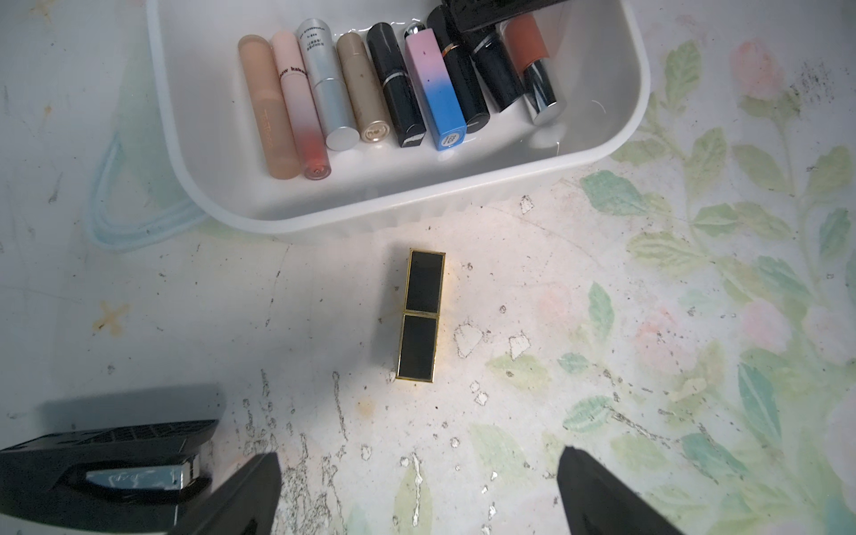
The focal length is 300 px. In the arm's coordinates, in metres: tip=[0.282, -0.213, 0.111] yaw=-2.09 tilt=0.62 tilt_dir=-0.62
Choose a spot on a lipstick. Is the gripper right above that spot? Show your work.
Lipstick: pixel (313, 32)
Spot straight below the gripper: (407, 392)
Error right in the image ≈ -0.062 m
Error up in the image ≈ 0.217 m
Image right, in the arm's axes = (cos(yaw), sin(yaw)) = (cos(-2.09), sin(-2.09)) = (-0.496, -0.868)
Image up, in the arm's axes = (-sin(yaw), cos(yaw)) = (0.868, -0.496)
Move = error right * image right + error up * image up = -0.062 * (-0.496, -0.868) + 0.217 * (0.868, -0.496) = (0.219, -0.054) m
Goal = tip + move = (0.282, -0.213) + (0.219, -0.054) = (0.501, -0.267) m
Distance to move = sqrt(0.219^2 + (-0.054)^2) = 0.226 m
Lined up (within 0.02 m)? 0.226 >= 0.02, so no
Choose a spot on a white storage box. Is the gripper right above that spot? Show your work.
White storage box: pixel (388, 184)
Spot straight below the gripper: (407, 392)
Error right in the image ≈ -0.014 m
Error up in the image ≈ 0.131 m
Image right, in the arm's axes = (cos(yaw), sin(yaw)) = (cos(-2.09), sin(-2.09)) = (-0.496, -0.868)
Image up, in the arm's axes = (-sin(yaw), cos(yaw)) = (0.868, -0.496)
Move = error right * image right + error up * image up = -0.014 * (-0.496, -0.868) + 0.131 * (0.868, -0.496) = (0.121, -0.053) m
Goal = tip + move = (0.282, -0.213) + (0.121, -0.053) = (0.403, -0.266) m
Distance to move = sqrt(0.121^2 + (-0.053)^2) = 0.132 m
Lined up (within 0.02 m)? 0.132 >= 0.02, so no
